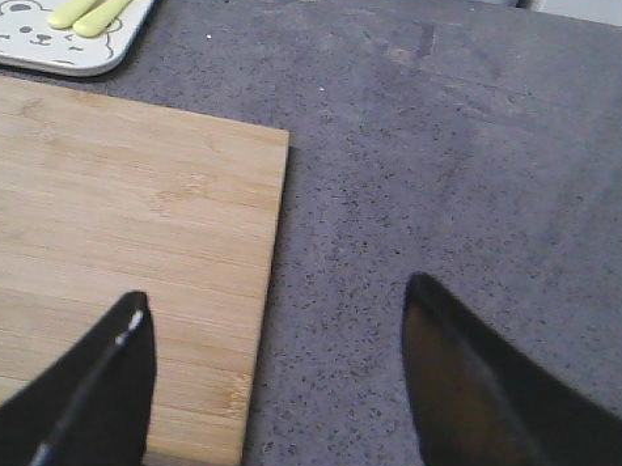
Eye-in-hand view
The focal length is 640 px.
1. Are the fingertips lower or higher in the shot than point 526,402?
higher
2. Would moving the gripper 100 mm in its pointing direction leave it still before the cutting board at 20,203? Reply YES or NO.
YES
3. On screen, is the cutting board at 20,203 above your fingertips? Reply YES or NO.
YES
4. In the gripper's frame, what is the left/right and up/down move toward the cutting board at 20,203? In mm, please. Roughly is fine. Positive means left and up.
145, -82
